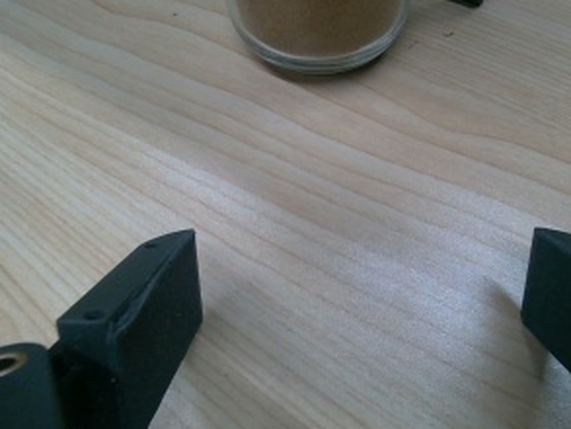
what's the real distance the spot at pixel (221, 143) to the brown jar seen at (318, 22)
approx. 4.8 centimetres
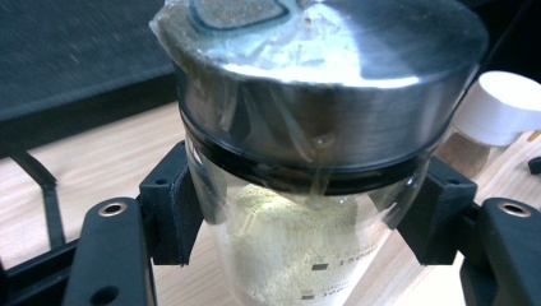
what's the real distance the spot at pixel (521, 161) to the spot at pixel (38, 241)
approx. 56.3 centimetres
